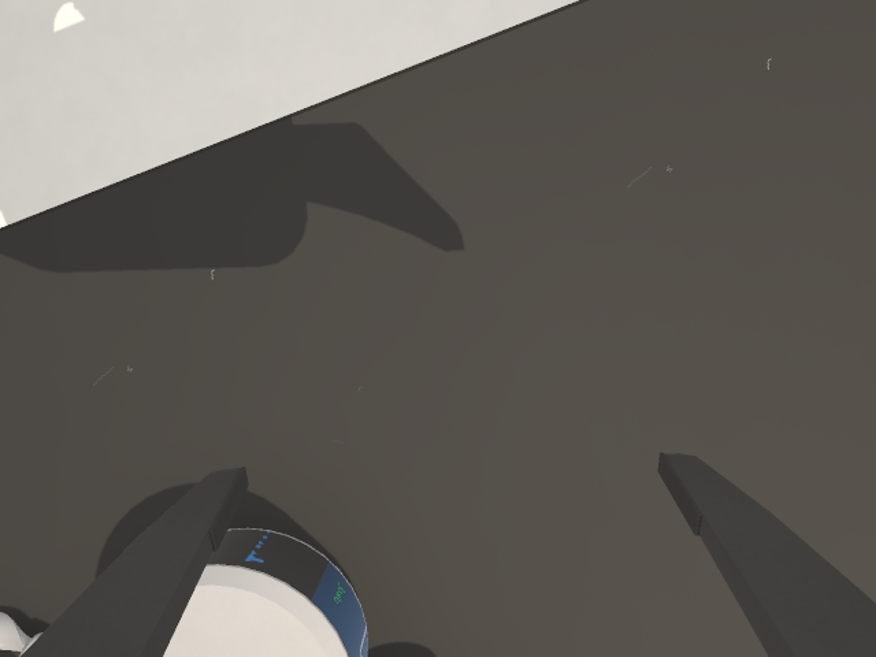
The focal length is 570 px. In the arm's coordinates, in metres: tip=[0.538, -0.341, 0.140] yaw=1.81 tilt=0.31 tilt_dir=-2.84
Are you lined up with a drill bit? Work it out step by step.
Drill bit: pixel (14, 635)
Where the gripper would land: (454, 384)
Error right in the image ~ -0.162 m
Error up in the image ~ -0.084 m
Image right, in the arm's axes = (cos(yaw), sin(yaw)) = (cos(1.81), sin(1.81)) = (-0.237, 0.972)
Image up, in the arm's axes = (-sin(yaw), cos(yaw)) = (-0.972, -0.237)
Move = error right * image right + error up * image up = -0.162 * (-0.237, 0.972) + (-0.084) * (-0.972, -0.237) = (0.120, -0.138) m
Target = tip + move = (0.538, -0.341) + (0.120, -0.138) = (0.658, -0.479) m
Distance to move = sqrt(0.120**2 + (-0.138)**2) = 0.183 m
Lined up (within 0.02 m)? 0.183 >= 0.02, so no
